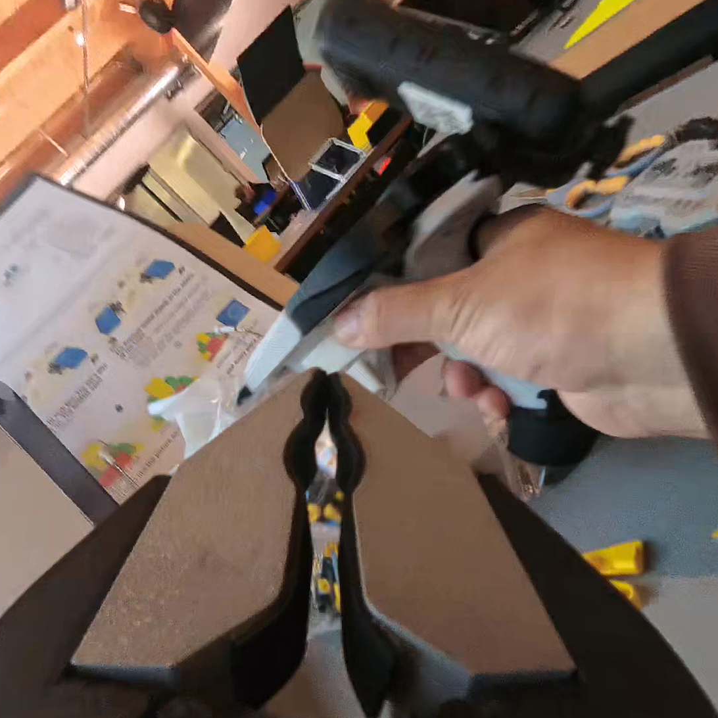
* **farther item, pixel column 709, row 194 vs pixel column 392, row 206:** Pixel column 709, row 194.
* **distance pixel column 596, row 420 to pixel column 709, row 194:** 183 mm.
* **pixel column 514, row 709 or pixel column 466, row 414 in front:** Pixel column 514, row 709.
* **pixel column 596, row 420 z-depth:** 193 mm.
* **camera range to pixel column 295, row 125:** 2000 mm.
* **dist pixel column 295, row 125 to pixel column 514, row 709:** 2134 mm.
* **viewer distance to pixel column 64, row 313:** 544 mm.
